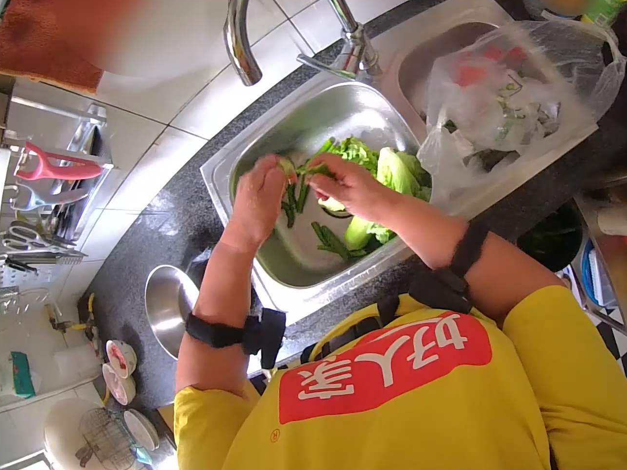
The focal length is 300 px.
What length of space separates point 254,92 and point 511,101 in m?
0.506

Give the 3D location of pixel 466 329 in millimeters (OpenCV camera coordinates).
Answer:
(126, 83, 221)

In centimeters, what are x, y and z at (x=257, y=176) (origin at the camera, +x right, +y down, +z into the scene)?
(-6.0, -6.1, 30.9)

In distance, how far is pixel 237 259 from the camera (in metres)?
0.301

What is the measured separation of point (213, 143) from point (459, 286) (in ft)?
1.912

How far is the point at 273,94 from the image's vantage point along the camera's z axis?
57.9 centimetres

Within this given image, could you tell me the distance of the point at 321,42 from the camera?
508mm

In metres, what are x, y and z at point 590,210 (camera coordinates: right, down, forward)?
(0.832, -0.057, 0.619)

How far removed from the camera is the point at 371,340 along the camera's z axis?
0.284m

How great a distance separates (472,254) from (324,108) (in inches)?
18.66

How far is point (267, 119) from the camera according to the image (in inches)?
22.90

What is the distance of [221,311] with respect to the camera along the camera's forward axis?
0.976ft

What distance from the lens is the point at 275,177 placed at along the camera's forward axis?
31.1 centimetres

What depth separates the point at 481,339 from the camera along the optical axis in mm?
204

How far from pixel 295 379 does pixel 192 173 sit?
55.7 cm

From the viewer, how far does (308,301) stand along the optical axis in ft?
1.831
